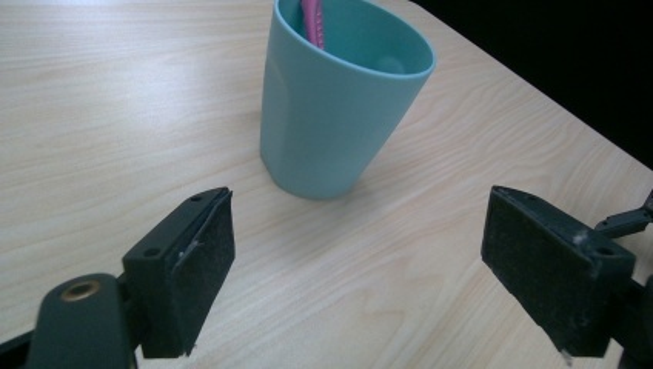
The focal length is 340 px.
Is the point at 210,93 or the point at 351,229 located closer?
the point at 351,229

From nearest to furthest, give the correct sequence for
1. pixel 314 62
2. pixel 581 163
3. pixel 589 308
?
pixel 589 308 < pixel 314 62 < pixel 581 163

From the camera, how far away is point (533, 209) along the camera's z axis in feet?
0.263

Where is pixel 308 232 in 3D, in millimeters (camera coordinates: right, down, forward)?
(-11, 29, 202)

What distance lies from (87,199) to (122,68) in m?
0.121

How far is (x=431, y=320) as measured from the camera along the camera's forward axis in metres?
0.189

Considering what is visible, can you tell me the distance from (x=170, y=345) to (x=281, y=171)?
146 millimetres

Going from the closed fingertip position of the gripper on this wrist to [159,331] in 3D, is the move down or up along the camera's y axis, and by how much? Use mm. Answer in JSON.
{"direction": "down", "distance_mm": 22}

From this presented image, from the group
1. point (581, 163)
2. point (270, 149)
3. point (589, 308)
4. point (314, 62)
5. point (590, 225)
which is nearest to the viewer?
point (589, 308)

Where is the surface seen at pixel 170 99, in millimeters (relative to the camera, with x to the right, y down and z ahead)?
(-113, -62, 239)

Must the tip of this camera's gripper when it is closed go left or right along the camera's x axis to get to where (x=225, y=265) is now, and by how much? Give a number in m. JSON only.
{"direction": "left", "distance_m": 0.037}

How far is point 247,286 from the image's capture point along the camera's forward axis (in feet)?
0.558

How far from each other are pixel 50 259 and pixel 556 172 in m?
0.411

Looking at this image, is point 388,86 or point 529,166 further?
point 529,166

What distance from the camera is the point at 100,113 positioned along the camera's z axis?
0.695ft

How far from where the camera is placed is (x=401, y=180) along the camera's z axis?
258mm

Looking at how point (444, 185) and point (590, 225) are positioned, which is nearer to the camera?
point (444, 185)

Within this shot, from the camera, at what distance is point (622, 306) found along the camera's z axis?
0.199 ft

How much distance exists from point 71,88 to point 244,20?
0.622ft

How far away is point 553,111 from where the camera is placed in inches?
17.47

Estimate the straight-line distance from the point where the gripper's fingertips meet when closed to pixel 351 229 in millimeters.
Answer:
102

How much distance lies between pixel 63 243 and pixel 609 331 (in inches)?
7.92

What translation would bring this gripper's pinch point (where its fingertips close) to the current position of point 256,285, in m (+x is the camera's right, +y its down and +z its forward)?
(-0.046, 0.044, 0.059)

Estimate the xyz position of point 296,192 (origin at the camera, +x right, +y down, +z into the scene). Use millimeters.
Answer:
(-19, 5, 214)

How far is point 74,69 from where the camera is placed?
23.0cm

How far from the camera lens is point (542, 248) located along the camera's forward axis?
0.074 m

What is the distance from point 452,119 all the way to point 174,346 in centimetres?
33.8
